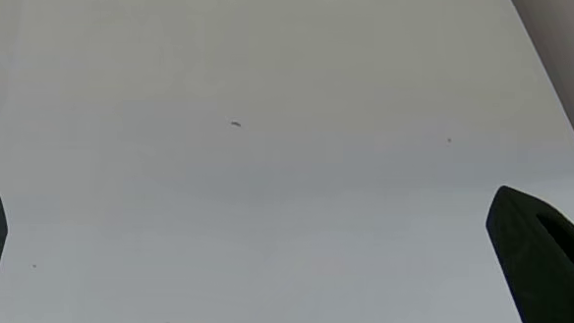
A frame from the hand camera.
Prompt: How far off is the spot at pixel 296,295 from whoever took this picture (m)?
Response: Approximately 0.32 m

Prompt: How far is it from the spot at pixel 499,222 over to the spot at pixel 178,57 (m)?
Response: Approximately 0.32 m

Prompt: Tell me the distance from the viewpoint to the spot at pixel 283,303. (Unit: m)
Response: Approximately 0.31 m

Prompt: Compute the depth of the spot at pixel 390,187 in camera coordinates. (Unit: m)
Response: Approximately 0.38 m

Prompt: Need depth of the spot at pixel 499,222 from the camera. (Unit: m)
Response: Approximately 0.13 m

